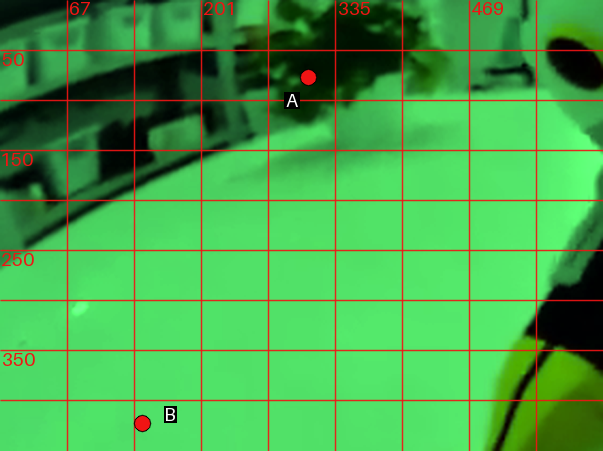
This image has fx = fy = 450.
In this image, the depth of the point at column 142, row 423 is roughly 226 mm.
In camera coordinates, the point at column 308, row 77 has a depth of 763 mm.
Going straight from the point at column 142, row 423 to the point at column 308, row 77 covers 649 mm.
